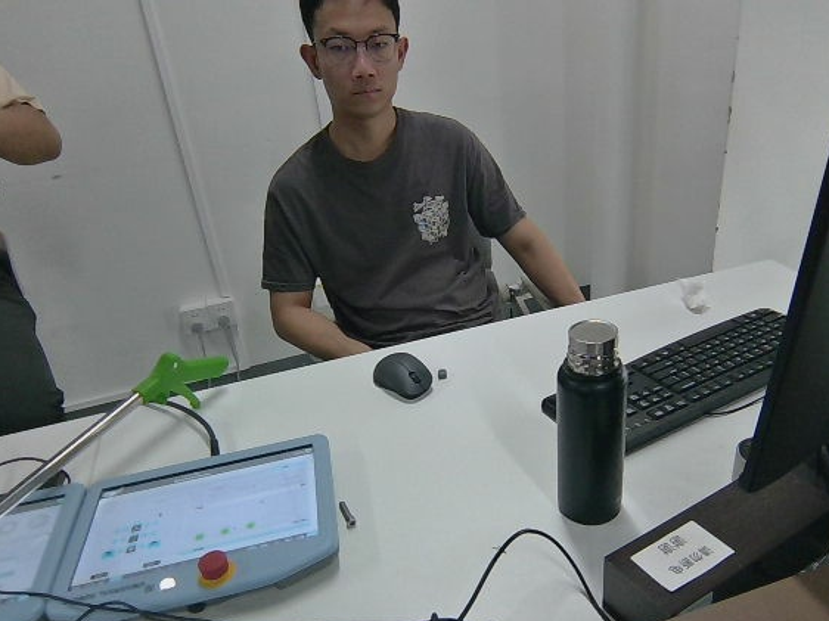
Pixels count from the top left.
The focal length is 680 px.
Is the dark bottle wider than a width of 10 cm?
no
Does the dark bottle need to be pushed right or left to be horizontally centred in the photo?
left
